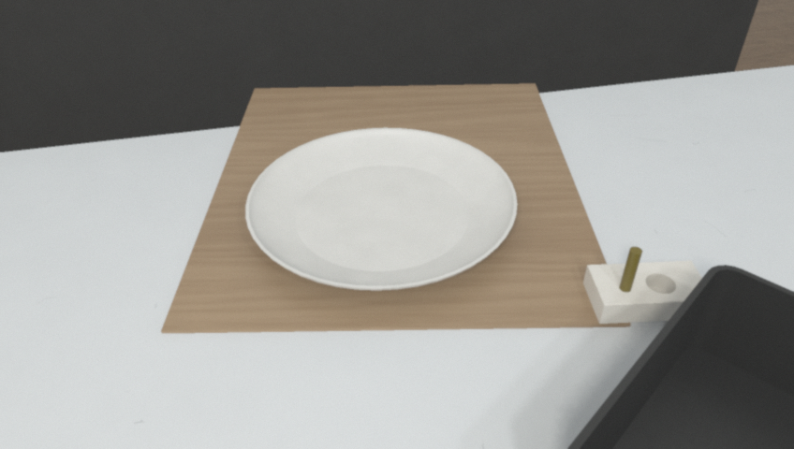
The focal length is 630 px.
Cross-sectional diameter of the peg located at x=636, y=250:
0.007 m
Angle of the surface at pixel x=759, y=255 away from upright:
90 degrees
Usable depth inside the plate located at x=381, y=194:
0.016 m
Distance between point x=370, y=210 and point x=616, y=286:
0.177 m
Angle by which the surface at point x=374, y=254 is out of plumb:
90 degrees
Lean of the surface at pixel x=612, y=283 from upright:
90 degrees
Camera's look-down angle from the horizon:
38 degrees
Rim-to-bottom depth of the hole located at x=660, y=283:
0.011 m
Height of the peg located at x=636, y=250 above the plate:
0.029 m
